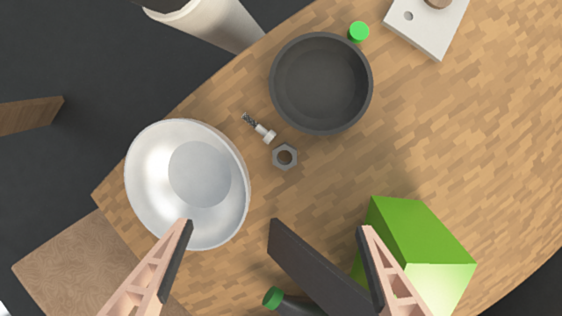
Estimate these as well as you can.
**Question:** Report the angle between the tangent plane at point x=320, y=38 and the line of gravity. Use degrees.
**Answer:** about 17°

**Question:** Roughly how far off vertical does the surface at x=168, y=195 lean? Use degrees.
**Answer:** about 53°

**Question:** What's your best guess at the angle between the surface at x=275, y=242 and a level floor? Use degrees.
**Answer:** about 52°

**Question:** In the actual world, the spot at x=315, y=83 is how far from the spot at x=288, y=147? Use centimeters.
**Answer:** about 7 cm

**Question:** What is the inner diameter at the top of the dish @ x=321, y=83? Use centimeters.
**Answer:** about 9 cm

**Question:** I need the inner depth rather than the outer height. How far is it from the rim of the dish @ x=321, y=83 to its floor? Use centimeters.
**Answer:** about 2 cm

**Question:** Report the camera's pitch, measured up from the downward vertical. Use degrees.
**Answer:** about 15°

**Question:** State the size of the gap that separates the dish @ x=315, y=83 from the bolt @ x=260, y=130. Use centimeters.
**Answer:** about 2 cm

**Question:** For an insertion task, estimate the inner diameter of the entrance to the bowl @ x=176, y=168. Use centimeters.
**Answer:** about 14 cm

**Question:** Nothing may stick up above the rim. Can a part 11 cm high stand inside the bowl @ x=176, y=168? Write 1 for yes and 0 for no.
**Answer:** 0

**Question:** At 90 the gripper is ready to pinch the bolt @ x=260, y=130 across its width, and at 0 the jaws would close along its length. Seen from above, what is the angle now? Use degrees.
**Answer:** about 37°

